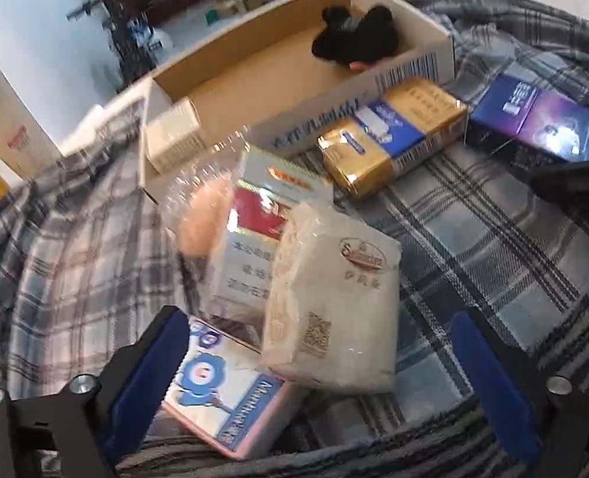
Question: What distance is there between point <130, 160> and point <75, 464>? I need it in centimetres.
Answer: 34 centimetres

Question: What's the depth of point <130, 160> in this frame? I need it in centimetres.
Answer: 34 centimetres or so.

Question: Report the depth value at point <157, 471>. I need it in centimetres.
Answer: The camera is 13 centimetres from point <157, 471>.

Question: What's the spatial distance between point <379, 216> and point <343, 245>? I need it in centimetres.
Answer: Around 6 centimetres.

Question: how far between point <356, 362> and point <353, 445>
I need it in centimetres.
Answer: Looks like 3 centimetres.

Question: I'd like the distance from the camera to point <353, 445>. I need it in centimetres.
Answer: Its depth is about 11 centimetres.

